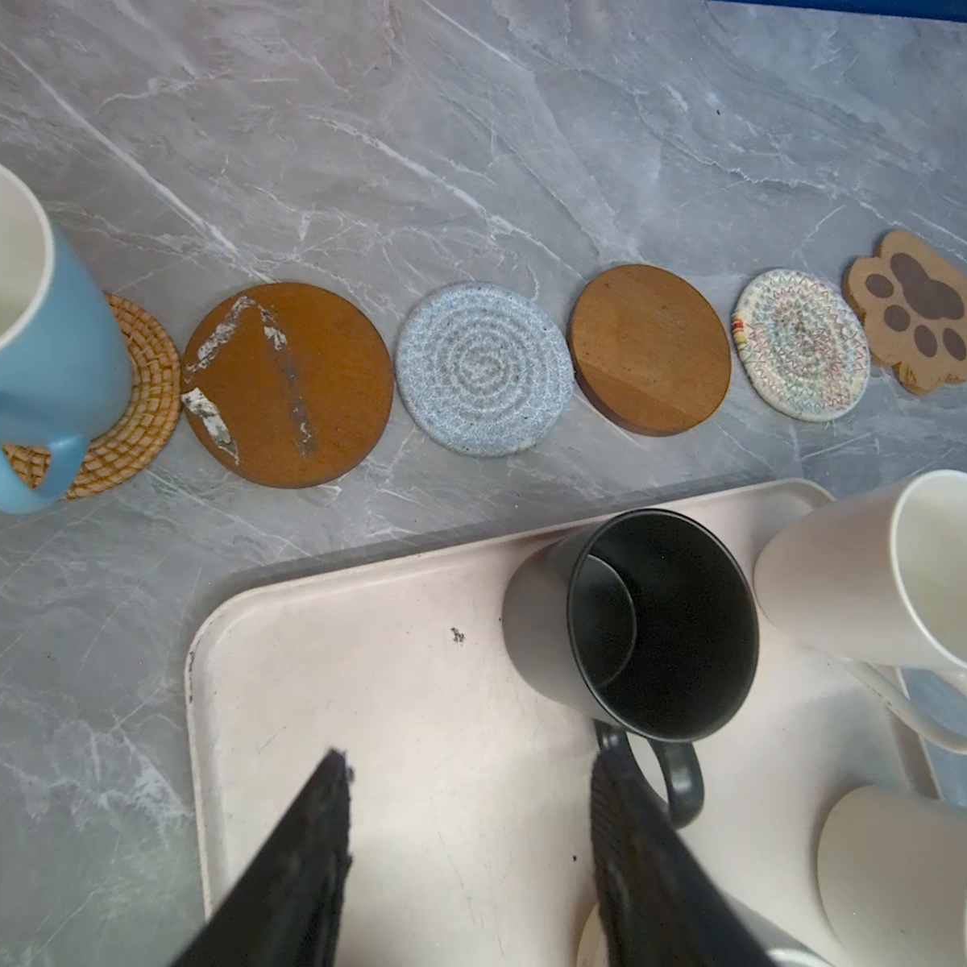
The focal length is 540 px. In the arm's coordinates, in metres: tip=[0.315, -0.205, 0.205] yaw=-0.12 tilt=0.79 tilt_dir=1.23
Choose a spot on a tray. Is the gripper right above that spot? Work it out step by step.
Tray: pixel (360, 659)
Going straight down, the gripper lands at: (386, 701)
Offset right in the image ~ -0.013 m
Offset up in the image ~ 0.019 m
Image right, in the arm's axes = (cos(yaw), sin(yaw)) = (cos(-0.12), sin(-0.12)) = (0.993, -0.120)
Image up, in the arm's axes = (-sin(yaw), cos(yaw)) = (0.120, 0.993)
Move = offset right * image right + offset up * image up = -0.013 * (0.993, -0.120) + 0.019 * (0.120, 0.993) = (-0.011, 0.020) m
Target = tip + move = (0.315, -0.205) + (-0.011, 0.020) = (0.304, -0.185) m
Distance to move = sqrt((-0.011)**2 + 0.020**2) = 0.023 m
Lined up (within 0.02 m)? 0.023 >= 0.02, so no
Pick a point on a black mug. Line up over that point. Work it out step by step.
Black mug: pixel (629, 612)
Going straight down, the gripper lands at: (386, 701)
Offset right in the image ~ 0.131 m
Offset up in the image ~ 0.040 m
Image right, in the arm's axes = (cos(yaw), sin(yaw)) = (cos(-0.12), sin(-0.12)) = (0.993, -0.120)
Image up, in the arm's axes = (-sin(yaw), cos(yaw)) = (0.120, 0.993)
Move = offset right * image right + offset up * image up = 0.131 * (0.993, -0.120) + 0.040 * (0.120, 0.993) = (0.135, 0.024) m
Target = tip + move = (0.315, -0.205) + (0.135, 0.024) = (0.450, -0.181) m
Distance to move = sqrt(0.135**2 + 0.024**2) = 0.137 m
Lined up already (within 0.02 m)? 0.137 >= 0.02, so no
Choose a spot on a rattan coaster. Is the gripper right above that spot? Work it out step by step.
Rattan coaster: pixel (130, 445)
Going straight down, the gripper lands at: (386, 701)
Offset right in the image ~ -0.133 m
Offset up in the image ~ 0.116 m
Image right, in the arm's axes = (cos(yaw), sin(yaw)) = (cos(-0.12), sin(-0.12)) = (0.993, -0.120)
Image up, in the arm's axes = (-sin(yaw), cos(yaw)) = (0.120, 0.993)
Move = offset right * image right + offset up * image up = -0.133 * (0.993, -0.120) + 0.116 * (0.120, 0.993) = (-0.118, 0.131) m
Target = tip + move = (0.315, -0.205) + (-0.118, 0.131) = (0.197, -0.074) m
Distance to move = sqrt((-0.118)**2 + 0.131**2) = 0.176 m
Lined up (within 0.02 m)? 0.176 >= 0.02, so no
